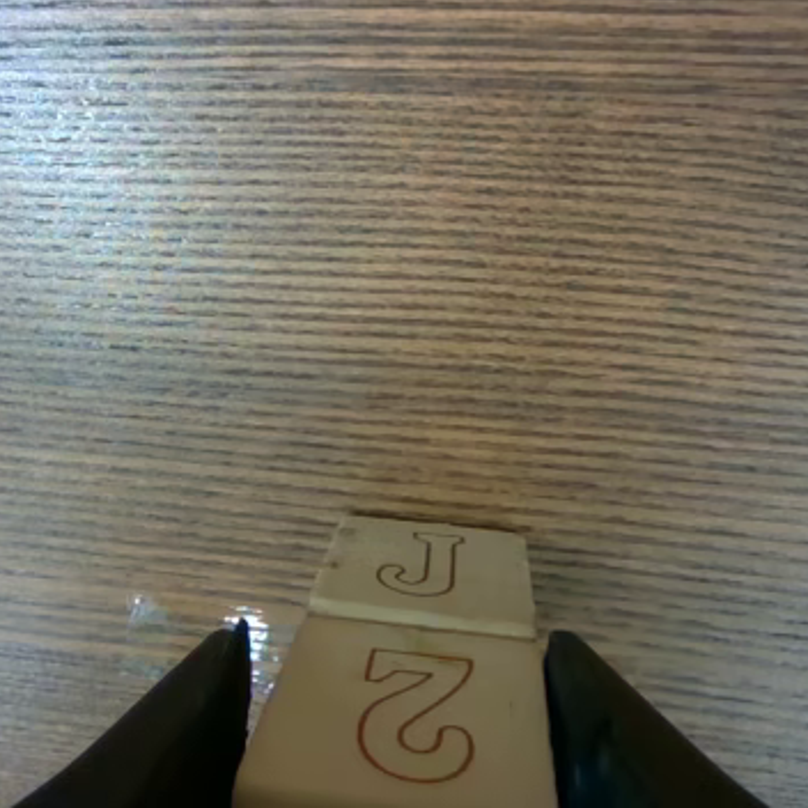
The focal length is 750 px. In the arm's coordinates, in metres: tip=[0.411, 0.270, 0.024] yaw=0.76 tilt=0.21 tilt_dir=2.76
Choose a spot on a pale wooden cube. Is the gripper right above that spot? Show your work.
Pale wooden cube: pixel (405, 724)
Spot straight below the gripper: (393, 666)
Offset right in the picture ≈ 0.003 m
Offset up in the picture ≈ 0.005 m (as if seen from straight overhead; perspective puts the point's pixel below the landing spot)
Picture right, in the arm's axes = (cos(yaw), sin(yaw)) = (cos(0.76), sin(0.76)) = (0.725, 0.689)
Picture up, in the arm's axes = (-sin(yaw), cos(yaw)) = (-0.689, 0.725)
Move = offset right × picture right + offset up × picture up = 0.003 × (0.725, 0.689) + 0.005 × (-0.689, 0.725) = (-0.001, 0.006) m
New position = tip + move = (0.411, 0.270) + (-0.001, 0.006) = (0.410, 0.276) m
Distance to move = √((-0.001)² + 0.006²) = 0.006 m
Lined up (within 0.02 m)? 0.006 < 0.02, so yes
